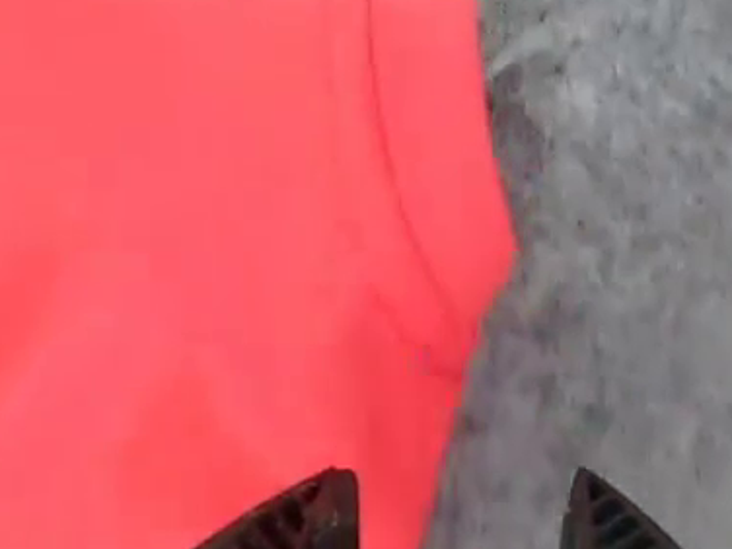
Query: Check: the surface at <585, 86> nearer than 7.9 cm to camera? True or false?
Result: false
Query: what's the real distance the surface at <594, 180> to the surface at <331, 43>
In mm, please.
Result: 60 mm
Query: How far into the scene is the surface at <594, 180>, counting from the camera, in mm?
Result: 183 mm
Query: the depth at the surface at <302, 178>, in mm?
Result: 178 mm
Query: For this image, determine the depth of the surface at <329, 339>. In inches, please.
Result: 6.6 in
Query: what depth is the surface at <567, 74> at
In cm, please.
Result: 18.4 cm
